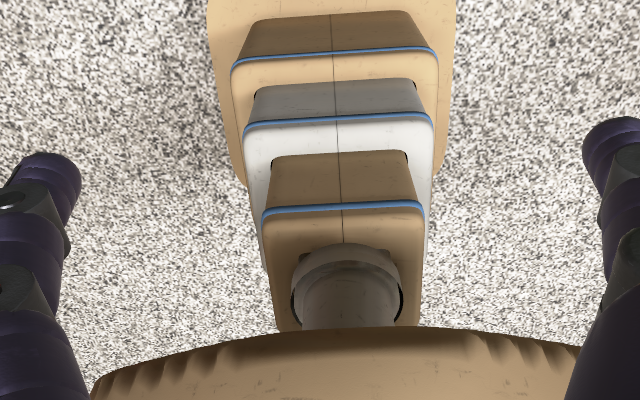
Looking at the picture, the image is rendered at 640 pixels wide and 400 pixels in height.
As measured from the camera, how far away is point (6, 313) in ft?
0.269

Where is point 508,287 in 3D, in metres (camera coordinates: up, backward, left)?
(-0.287, -1.680, -0.619)

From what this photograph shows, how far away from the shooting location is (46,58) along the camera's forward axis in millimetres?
1268

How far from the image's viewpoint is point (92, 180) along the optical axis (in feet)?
4.792

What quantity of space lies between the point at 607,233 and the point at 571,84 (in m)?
1.368

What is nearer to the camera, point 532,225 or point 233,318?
point 532,225

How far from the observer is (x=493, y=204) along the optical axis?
150.1cm

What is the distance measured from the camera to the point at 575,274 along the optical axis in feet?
5.406

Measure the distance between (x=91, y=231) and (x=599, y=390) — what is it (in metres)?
1.667

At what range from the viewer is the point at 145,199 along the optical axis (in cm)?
149.6

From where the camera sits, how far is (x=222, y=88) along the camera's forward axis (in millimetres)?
1101

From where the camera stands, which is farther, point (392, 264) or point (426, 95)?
point (426, 95)

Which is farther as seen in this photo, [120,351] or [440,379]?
[120,351]

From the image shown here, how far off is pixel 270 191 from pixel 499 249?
116.8cm

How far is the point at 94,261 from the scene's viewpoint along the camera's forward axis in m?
1.625

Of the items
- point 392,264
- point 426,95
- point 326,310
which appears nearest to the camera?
point 326,310

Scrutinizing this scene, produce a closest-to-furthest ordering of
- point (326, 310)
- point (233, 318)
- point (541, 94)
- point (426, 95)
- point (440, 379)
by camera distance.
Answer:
point (440, 379) → point (326, 310) → point (426, 95) → point (541, 94) → point (233, 318)

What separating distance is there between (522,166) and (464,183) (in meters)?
0.163

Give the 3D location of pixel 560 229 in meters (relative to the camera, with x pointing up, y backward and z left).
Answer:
(-0.089, -1.550, -0.729)

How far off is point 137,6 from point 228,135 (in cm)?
38.1

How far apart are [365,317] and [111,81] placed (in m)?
1.076

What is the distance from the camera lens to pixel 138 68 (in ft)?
4.204

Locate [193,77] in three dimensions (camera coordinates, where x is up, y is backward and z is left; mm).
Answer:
(310, -1294, 320)
